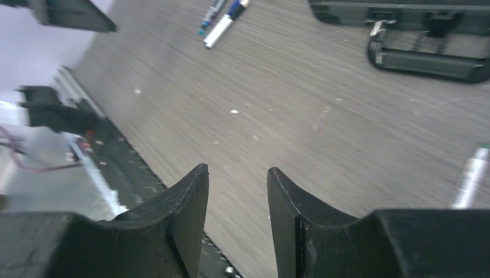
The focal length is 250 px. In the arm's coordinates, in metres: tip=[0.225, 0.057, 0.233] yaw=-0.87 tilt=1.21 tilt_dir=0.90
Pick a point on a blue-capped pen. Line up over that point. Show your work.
Blue-capped pen: pixel (208, 21)
Spot straight below the gripper: (316, 196)
Offset right in the picture ≈ -0.181 m
Offset up in the picture ≈ 0.352 m
Picture right, in the arm's axes = (cos(yaw), sin(yaw)) = (cos(-0.87), sin(-0.87)) = (0.645, -0.764)
Picture up, in the arm's axes = (-sin(yaw), cos(yaw)) = (0.764, 0.645)
Move = offset right × picture right + offset up × picture up = -0.181 × (0.645, -0.764) + 0.352 × (0.764, 0.645) = (0.152, 0.365) m
Goal = tip + move = (0.225, 0.057) + (0.152, 0.365) = (0.377, 0.422) m
Length of the move = √(0.152² + 0.365²) = 0.395 m
Lined up before moving (within 0.02 m)? 0.395 ≥ 0.02, so no
